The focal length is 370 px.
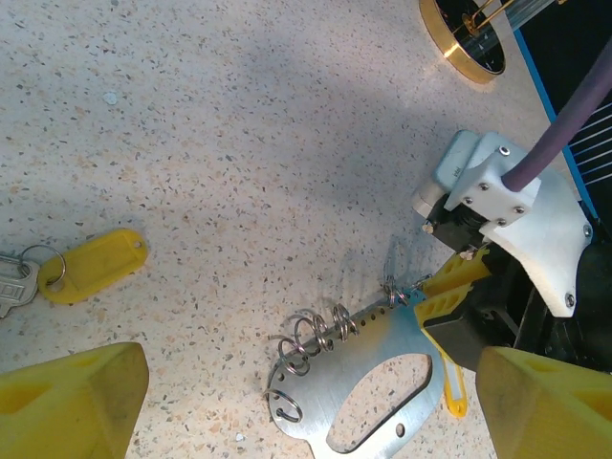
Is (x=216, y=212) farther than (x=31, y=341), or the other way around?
(x=216, y=212)

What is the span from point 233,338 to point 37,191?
0.387 ft

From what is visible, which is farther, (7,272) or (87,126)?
(87,126)

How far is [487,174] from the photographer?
0.125 meters

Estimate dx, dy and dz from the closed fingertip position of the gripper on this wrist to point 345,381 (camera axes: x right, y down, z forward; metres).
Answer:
(0.023, 0.058, 0.133)

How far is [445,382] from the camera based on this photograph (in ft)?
0.888

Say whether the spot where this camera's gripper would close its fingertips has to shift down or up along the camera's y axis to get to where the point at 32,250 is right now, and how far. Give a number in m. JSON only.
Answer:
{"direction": "up", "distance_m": 0.025}

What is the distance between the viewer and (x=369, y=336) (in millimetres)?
247

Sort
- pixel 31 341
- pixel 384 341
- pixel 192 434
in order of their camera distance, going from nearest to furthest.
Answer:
pixel 31 341, pixel 192 434, pixel 384 341

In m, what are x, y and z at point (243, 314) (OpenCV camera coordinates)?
(-0.035, 0.047, 0.206)

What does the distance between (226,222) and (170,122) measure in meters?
0.068

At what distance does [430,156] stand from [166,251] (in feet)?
0.902

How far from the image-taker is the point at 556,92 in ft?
2.198

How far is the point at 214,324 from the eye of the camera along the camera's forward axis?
0.195 m

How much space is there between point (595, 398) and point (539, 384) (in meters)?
0.011

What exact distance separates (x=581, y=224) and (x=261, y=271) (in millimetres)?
163

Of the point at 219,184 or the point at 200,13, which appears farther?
the point at 200,13

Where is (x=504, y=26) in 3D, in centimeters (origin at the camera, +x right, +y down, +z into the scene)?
(35.0, -35.7, 64.9)

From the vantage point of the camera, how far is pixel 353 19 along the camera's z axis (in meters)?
0.376

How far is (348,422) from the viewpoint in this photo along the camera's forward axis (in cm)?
21.8

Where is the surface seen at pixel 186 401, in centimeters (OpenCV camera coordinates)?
(-5.6, 8.2, 17.5)

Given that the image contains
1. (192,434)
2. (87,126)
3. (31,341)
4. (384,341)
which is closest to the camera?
(31,341)

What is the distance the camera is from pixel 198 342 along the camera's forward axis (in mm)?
187

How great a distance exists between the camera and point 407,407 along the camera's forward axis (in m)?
0.244

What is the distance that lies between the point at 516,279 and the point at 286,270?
0.410 feet

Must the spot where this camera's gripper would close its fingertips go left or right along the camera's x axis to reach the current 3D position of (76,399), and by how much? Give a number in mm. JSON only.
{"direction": "left", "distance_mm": 44}

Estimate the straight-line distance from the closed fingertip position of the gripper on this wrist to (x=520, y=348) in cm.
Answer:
10.1
